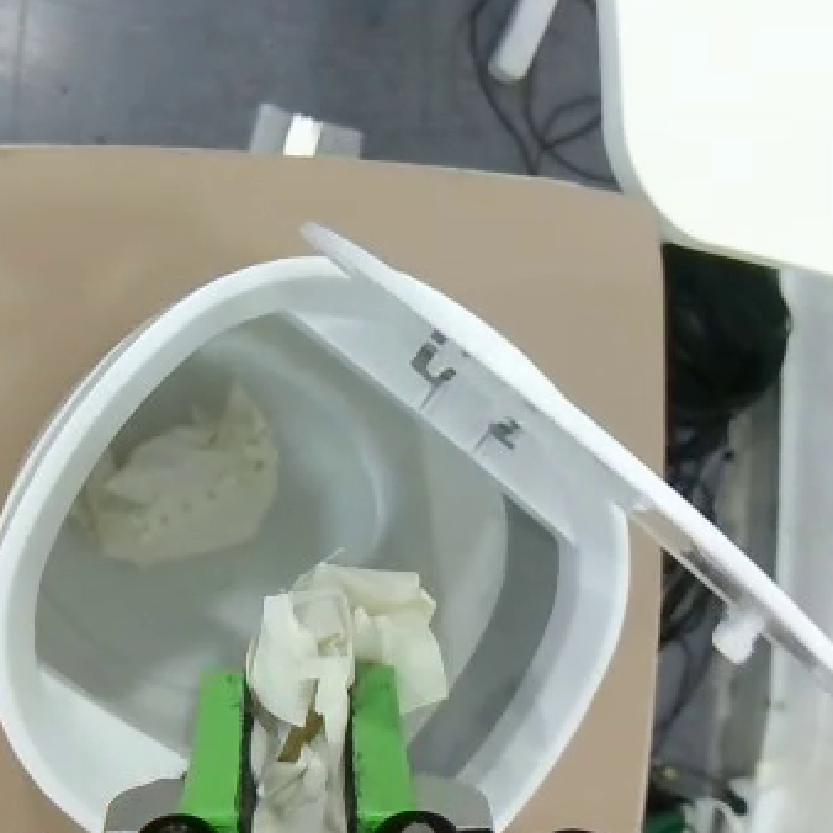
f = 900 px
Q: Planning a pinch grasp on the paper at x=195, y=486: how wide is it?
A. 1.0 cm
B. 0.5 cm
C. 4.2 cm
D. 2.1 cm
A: C. 4.2 cm
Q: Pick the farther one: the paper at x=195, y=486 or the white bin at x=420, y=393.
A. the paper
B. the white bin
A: A. the paper
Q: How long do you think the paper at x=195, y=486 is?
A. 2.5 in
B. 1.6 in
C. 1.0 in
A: A. 2.5 in
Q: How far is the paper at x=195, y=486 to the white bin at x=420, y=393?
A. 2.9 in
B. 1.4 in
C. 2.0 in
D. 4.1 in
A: D. 4.1 in
